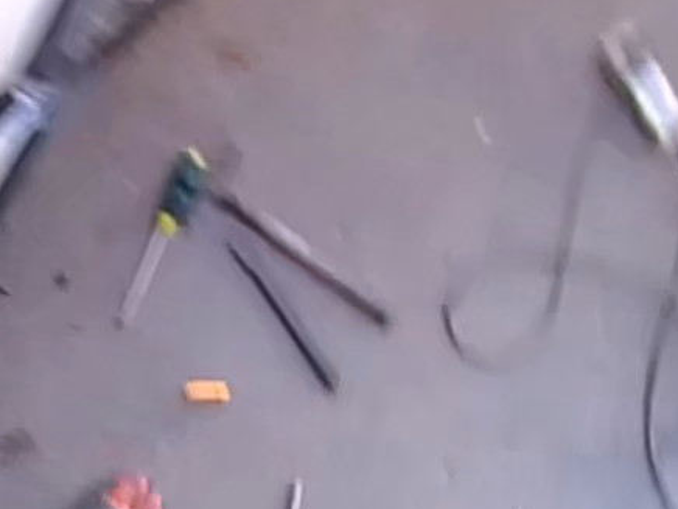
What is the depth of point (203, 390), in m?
1.411
